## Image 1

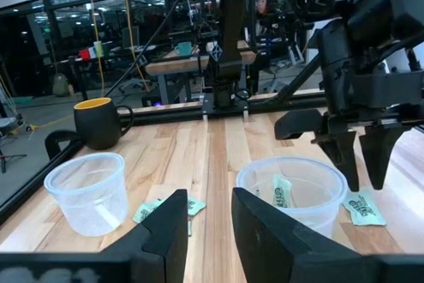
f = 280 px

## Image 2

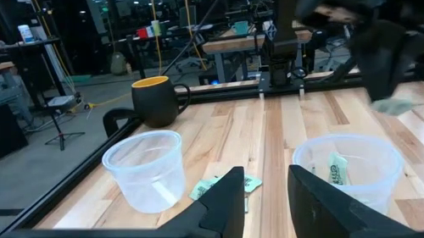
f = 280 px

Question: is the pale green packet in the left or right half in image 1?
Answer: right

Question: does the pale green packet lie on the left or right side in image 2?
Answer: right

